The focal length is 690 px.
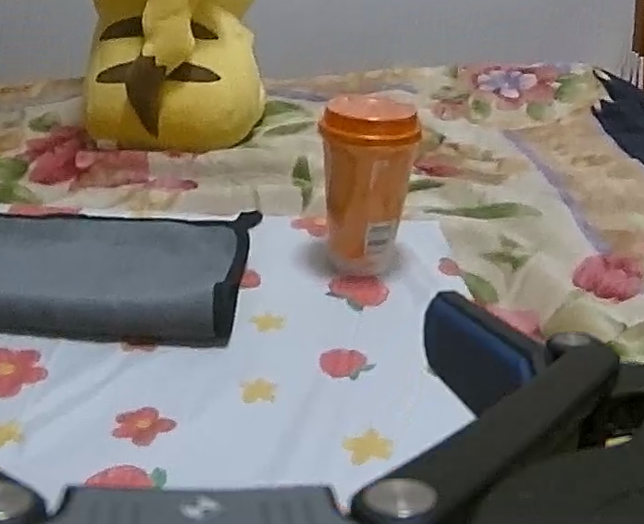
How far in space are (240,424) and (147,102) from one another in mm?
511

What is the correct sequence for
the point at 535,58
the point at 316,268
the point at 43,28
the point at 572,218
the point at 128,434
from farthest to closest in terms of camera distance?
the point at 535,58
the point at 43,28
the point at 572,218
the point at 316,268
the point at 128,434

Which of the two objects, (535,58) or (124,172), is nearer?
(124,172)

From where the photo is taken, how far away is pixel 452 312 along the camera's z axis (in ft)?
0.422

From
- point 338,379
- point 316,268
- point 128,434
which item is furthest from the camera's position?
point 316,268

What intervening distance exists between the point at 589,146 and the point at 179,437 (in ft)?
2.465

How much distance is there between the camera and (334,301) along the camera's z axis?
0.532 meters

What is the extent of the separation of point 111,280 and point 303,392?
0.590 ft

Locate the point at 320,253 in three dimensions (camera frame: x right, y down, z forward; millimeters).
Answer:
(-1, -8, 603)

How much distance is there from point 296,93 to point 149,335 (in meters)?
0.685

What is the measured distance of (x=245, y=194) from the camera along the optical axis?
73.9cm

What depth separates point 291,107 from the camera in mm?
1017

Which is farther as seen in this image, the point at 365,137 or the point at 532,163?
the point at 532,163

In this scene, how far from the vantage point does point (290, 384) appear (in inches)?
17.26

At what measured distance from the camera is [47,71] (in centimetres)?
178.1

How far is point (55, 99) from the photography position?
40.21 inches

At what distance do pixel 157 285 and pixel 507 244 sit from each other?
333 mm

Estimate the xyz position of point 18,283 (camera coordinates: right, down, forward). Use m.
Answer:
(-0.226, 0.022, 0.482)

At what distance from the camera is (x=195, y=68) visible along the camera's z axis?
0.813 meters

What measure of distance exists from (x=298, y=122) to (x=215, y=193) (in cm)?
26.5

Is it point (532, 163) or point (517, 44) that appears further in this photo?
point (517, 44)

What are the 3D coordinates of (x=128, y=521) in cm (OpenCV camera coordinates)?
(-1.6, 2.4, 5.6)

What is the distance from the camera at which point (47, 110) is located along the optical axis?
0.979m
